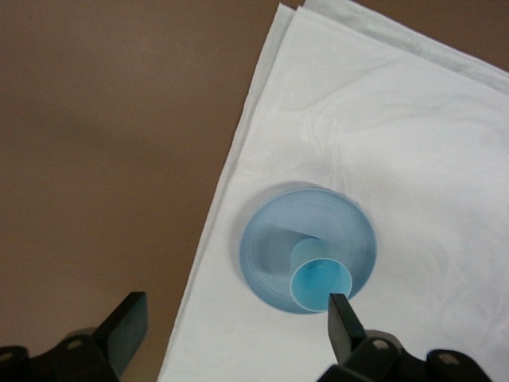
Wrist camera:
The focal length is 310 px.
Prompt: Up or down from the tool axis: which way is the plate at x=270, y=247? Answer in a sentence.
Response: The gripper should go down.

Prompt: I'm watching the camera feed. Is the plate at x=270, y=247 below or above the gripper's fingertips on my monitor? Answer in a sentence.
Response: In the image, the plate at x=270, y=247 is above the gripper's fingertips.

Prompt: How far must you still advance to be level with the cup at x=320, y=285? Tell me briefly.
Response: Around 26.4 cm to go.

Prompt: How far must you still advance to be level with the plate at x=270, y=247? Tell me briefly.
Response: Around 29.3 cm to go.

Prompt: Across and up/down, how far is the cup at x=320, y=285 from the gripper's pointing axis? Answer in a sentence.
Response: Move 10.0 cm to the right and 9.0 cm down.

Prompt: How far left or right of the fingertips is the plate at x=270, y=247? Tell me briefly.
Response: Maybe 2.9 cm to the right.

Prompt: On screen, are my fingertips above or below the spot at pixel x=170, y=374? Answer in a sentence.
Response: In the camera image, the fingertips are above the spot at pixel x=170, y=374.

